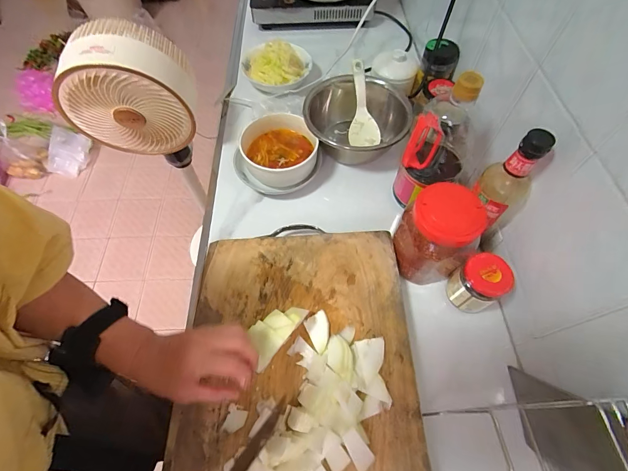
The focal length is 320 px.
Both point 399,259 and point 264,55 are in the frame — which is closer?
point 399,259

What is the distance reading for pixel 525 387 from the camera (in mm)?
391

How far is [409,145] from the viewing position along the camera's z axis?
1.782 ft

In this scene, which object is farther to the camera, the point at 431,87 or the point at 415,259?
the point at 431,87

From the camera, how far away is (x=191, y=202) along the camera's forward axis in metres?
1.397

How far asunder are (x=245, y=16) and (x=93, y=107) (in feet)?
1.578

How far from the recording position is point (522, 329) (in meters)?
0.493

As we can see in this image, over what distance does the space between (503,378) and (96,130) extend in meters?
0.821

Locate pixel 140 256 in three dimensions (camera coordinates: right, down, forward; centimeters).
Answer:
(-73.8, 8.7, 137.2)

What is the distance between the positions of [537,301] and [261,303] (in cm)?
41.5

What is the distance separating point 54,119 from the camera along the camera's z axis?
1.701 m

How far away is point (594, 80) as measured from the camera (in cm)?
55.2

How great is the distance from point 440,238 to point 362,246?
13.3cm

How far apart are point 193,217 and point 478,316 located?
3.876ft

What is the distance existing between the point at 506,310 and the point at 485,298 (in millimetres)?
88

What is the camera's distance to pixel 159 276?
1338 mm

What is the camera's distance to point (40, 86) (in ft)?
5.539

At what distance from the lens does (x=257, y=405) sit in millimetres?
431

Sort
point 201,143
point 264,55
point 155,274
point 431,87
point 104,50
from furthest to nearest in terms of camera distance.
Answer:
point 155,274 → point 201,143 → point 264,55 → point 431,87 → point 104,50

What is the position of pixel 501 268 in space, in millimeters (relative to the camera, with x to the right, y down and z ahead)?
(268, 48, 463)

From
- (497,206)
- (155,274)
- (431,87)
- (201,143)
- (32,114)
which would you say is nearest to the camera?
(497,206)

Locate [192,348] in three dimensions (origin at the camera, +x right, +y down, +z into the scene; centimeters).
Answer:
(-12.8, 11.9, 34.4)

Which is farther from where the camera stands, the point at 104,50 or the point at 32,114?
the point at 32,114
